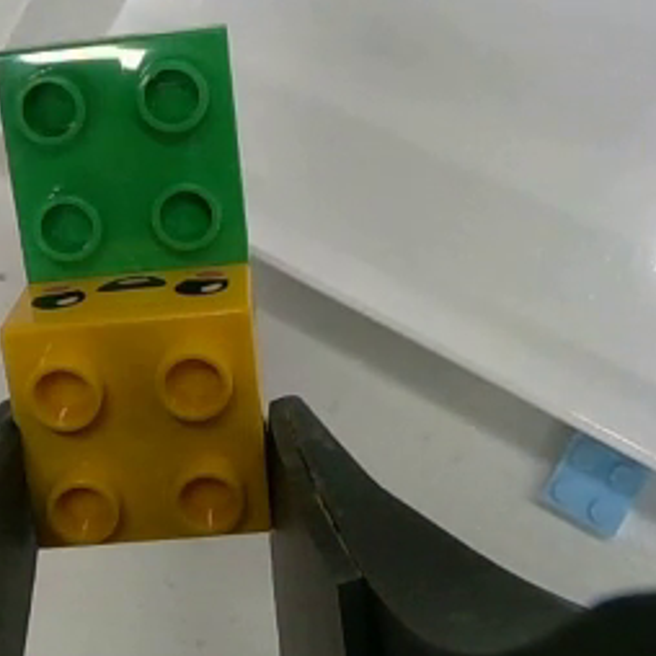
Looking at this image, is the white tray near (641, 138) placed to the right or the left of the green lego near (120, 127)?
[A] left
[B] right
B

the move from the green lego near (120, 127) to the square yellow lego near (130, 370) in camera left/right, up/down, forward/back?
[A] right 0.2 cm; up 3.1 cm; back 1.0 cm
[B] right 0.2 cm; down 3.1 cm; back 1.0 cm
B

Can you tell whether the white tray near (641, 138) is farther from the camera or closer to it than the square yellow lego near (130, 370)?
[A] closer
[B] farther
B

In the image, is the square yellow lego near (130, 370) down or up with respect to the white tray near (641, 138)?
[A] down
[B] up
A

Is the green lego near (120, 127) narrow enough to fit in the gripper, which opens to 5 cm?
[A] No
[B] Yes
B

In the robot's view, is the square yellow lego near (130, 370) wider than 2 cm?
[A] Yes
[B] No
A

